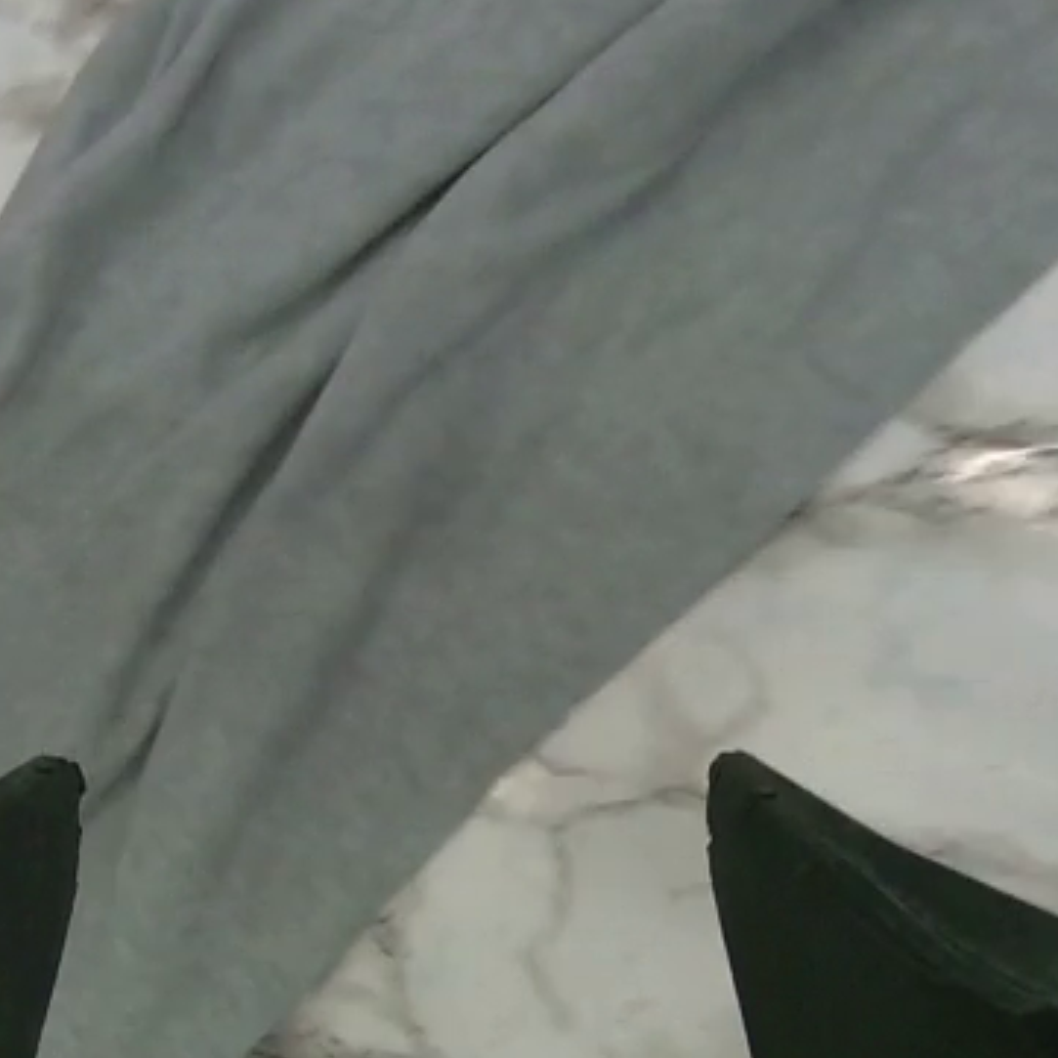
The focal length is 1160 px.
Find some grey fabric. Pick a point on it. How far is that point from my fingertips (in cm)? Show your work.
Where the fingertips would meet: pixel (388, 783), depth ≈ 14.9 cm
Grey fabric: pixel (444, 279), depth ≈ 29.5 cm
Forward = object depth - fingertip depth = 29.5 - 14.9 = 14.6 cm
Right of the fingertips ≈ 0.8 cm
Down from the fingertips ≈ -11.0 cm
Total distance = √(forward² + right² + down²) = √(14.6² + 0.8² + (-11.0)²) = 18.3 cm
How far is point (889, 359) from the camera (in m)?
0.264
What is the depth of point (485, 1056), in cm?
31.4
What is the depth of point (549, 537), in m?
0.294
